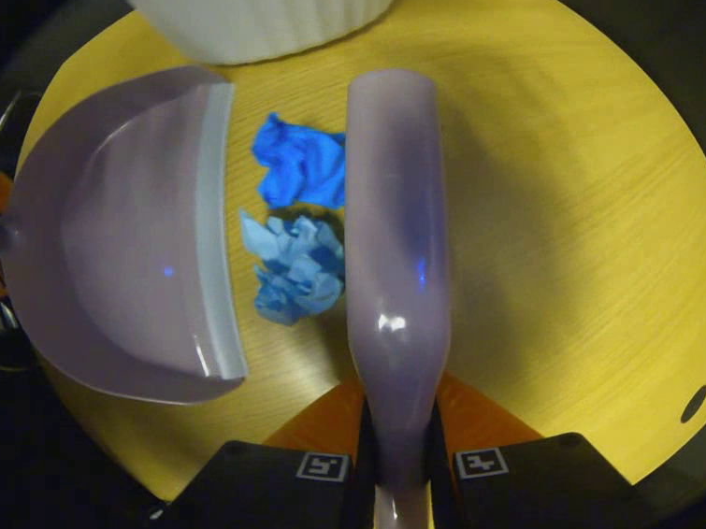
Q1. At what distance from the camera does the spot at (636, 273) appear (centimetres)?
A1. 13.2 centimetres

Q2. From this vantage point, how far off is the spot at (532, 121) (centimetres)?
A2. 14.0 centimetres

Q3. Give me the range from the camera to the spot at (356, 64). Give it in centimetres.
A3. 15.2 centimetres

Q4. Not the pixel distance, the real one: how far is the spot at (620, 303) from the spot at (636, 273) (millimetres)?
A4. 27 millimetres

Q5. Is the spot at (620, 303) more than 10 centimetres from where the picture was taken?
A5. Yep

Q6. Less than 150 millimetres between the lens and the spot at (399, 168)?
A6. Yep

